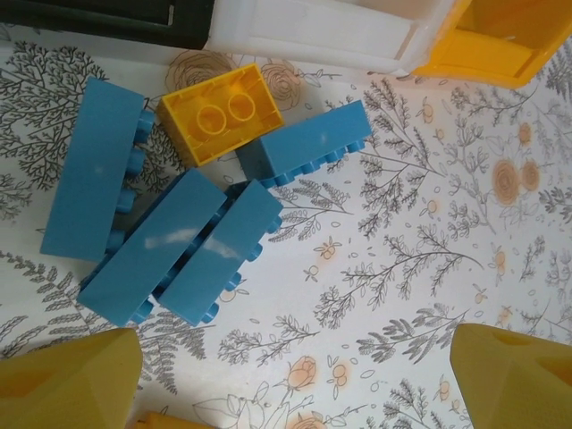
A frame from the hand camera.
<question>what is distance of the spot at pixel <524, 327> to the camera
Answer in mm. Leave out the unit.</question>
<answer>304</answer>
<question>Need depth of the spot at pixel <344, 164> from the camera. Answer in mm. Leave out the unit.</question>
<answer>213</answer>
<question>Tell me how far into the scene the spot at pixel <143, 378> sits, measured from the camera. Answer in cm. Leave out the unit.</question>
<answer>16</answer>
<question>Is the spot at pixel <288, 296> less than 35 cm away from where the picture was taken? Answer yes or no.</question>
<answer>Yes</answer>
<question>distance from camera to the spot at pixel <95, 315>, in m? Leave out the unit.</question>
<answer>0.15</answer>
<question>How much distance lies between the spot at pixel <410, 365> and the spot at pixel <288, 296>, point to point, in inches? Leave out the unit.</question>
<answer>4</answer>
